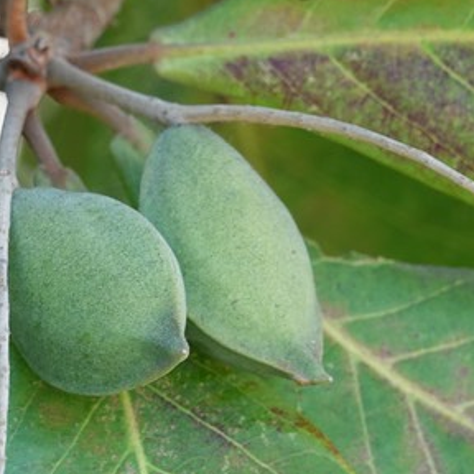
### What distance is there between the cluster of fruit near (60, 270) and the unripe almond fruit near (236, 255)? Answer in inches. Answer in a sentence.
distance from the cluster of fruit near (60, 270) to the unripe almond fruit near (236, 255) is roughly 1.3 inches

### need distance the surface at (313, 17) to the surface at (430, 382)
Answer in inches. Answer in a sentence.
A string stretched from the surface at (313, 17) to the surface at (430, 382) would measure 3.1 inches.

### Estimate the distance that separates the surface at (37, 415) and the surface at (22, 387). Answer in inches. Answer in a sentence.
From the surface at (37, 415) to the surface at (22, 387) it is 0.2 inches.

